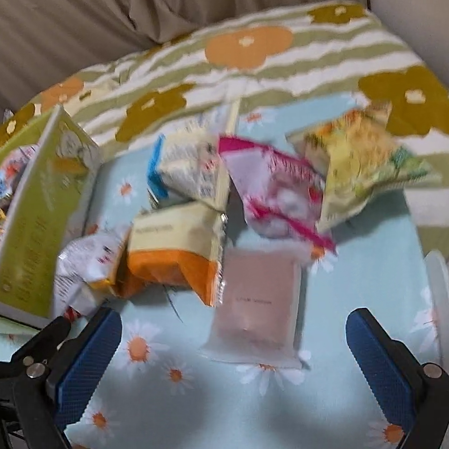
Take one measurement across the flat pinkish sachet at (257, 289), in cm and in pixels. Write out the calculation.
Real span: about 8.8 cm
Opposite edges: (251, 363), (261, 250)
Span in pixels = sqrt((261 - 251)^2 + (363 - 250)^2) = 113 px
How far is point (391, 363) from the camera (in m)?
0.068
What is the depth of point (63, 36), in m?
0.865
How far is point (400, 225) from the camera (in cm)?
20.9
